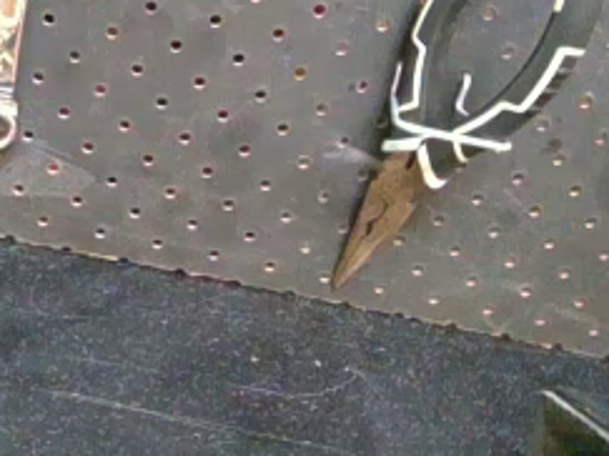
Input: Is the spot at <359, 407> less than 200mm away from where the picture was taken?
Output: no
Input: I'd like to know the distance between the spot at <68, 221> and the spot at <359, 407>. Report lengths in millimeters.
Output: Just about 145mm.
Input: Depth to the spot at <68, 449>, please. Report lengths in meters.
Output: 0.277m or so.
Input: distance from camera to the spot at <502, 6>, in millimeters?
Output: Roughly 336mm.
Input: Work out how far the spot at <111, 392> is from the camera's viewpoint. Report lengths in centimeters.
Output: The camera is 30.5cm from the spot at <111, 392>.
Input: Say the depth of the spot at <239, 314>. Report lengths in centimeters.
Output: 36.8cm or so.
